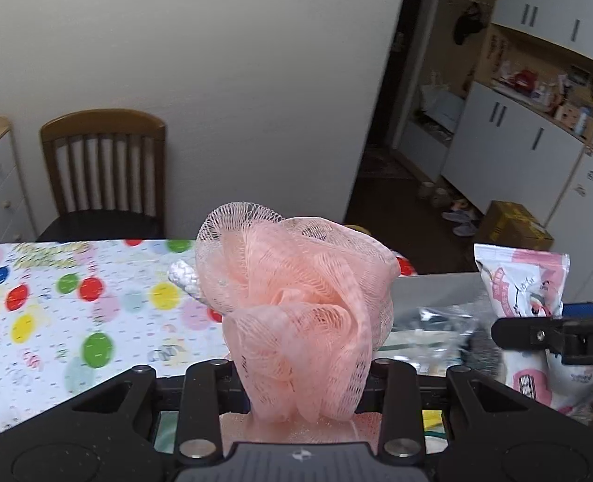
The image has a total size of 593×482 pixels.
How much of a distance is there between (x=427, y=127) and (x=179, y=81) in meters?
2.29

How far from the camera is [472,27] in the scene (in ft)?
7.39

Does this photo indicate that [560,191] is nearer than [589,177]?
No

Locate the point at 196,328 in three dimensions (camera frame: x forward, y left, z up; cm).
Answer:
(42.2, 12.8, -11.0)

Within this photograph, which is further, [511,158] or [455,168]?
[455,168]

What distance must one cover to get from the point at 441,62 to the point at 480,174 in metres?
1.19

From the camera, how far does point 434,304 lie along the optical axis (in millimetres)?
444

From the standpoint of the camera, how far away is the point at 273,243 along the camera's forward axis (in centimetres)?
9.9

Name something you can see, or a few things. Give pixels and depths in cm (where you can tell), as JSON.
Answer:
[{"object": "peach mesh bath pouf", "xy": [300, 306]}, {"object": "balloon-print table", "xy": [47, 306], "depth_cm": 39.0}]

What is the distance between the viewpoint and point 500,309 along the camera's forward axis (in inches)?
7.22

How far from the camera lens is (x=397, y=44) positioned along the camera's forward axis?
101.20 inches

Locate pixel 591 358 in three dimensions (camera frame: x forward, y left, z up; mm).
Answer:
(102, -126, -48)

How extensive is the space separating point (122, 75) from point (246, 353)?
43.63 inches

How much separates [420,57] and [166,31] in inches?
94.21

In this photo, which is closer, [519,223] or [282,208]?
[282,208]

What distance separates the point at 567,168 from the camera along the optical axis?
57.78 inches

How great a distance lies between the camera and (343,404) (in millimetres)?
86

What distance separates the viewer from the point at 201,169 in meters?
1.19
